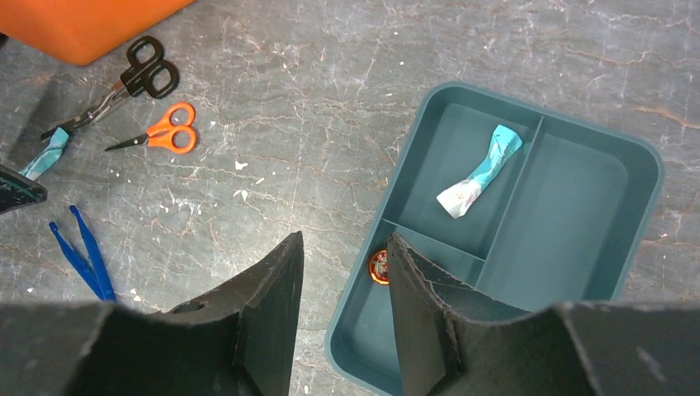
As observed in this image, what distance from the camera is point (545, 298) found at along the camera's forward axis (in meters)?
0.25

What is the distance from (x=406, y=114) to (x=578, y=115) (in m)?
0.12

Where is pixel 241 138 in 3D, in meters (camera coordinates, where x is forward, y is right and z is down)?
(0.299, -0.090, -0.051)

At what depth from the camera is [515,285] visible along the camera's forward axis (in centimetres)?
25.0

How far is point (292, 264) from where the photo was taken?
11.1 centimetres

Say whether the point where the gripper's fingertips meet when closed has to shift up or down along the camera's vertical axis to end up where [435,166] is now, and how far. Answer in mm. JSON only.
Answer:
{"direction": "up", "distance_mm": 42}

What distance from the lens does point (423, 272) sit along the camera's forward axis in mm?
97

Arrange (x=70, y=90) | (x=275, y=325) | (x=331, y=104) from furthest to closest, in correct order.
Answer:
(x=70, y=90), (x=331, y=104), (x=275, y=325)

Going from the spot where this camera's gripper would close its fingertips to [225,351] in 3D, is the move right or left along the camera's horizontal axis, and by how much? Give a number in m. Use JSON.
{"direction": "left", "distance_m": 0.017}

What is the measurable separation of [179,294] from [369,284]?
15.9 cm

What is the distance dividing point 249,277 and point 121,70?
1.078 feet

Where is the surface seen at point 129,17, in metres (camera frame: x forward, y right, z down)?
(0.303, -0.188, -0.156)

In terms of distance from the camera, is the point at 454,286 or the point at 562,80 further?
the point at 562,80

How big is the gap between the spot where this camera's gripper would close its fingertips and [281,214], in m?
0.15

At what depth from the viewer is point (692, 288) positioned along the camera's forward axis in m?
0.23

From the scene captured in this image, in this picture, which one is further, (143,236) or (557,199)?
(143,236)

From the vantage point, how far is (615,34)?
0.26 metres

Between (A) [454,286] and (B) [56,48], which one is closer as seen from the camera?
(A) [454,286]

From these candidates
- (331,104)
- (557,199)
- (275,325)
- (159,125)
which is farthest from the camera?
(159,125)

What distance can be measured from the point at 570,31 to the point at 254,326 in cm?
30.4

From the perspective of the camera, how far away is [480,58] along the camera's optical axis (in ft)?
0.89

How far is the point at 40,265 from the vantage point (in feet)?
1.05

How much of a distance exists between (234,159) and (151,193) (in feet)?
0.27

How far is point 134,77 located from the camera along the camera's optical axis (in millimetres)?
319

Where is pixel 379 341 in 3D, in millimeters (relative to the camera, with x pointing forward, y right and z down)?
(262, 23, 105)

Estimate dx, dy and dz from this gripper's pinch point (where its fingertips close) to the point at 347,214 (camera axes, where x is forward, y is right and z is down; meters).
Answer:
(0.127, 0.001, -0.005)

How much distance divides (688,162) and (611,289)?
108 mm
